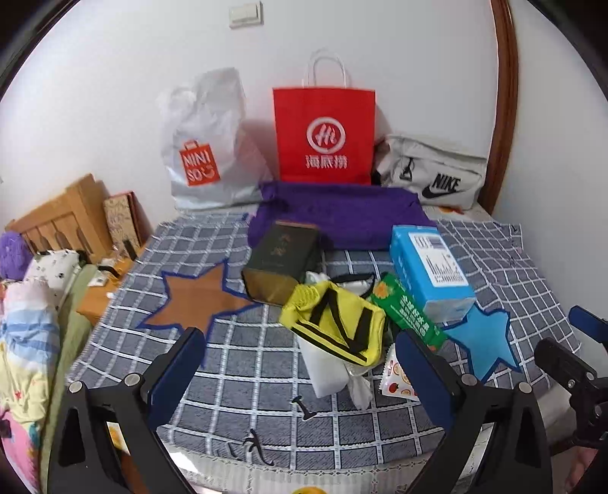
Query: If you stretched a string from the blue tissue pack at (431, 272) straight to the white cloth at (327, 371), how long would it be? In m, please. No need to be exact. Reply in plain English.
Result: The vector from the blue tissue pack at (431, 272) to the white cloth at (327, 371) has a length of 0.19 m.
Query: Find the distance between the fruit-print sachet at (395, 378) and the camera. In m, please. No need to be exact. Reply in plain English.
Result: The distance from the camera to the fruit-print sachet at (395, 378) is 0.21 m.
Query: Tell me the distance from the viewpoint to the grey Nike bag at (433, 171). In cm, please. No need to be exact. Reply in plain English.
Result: From the lens, the grey Nike bag at (433, 171) is about 48 cm away.
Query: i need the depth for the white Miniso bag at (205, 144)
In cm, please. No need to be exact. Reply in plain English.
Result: From the viewpoint of this photo, the white Miniso bag at (205, 144) is 40 cm away.
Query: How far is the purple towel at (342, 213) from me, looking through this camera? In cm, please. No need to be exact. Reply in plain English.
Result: The camera is separated from the purple towel at (342, 213) by 49 cm.
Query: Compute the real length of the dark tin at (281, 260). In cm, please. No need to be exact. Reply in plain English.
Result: The estimate for the length of the dark tin at (281, 260) is 14 cm.
